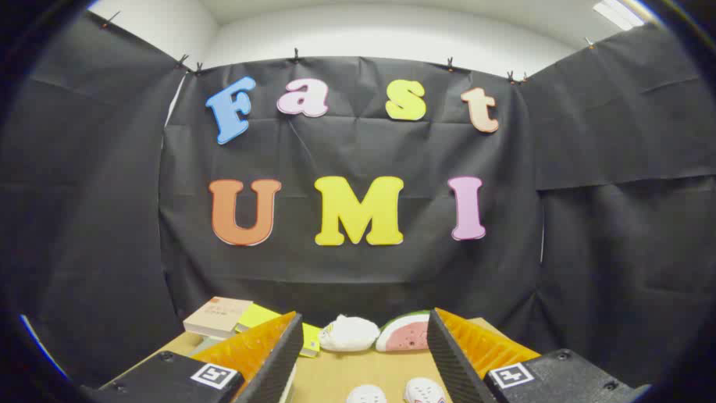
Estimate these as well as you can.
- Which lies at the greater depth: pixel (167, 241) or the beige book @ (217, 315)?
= pixel (167, 241)
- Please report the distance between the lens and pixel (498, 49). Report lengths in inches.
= 40.8
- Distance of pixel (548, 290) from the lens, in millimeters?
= 820
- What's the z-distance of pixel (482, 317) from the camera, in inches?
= 34.7
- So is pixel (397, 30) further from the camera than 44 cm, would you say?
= yes
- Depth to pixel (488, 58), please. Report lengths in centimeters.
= 102.1
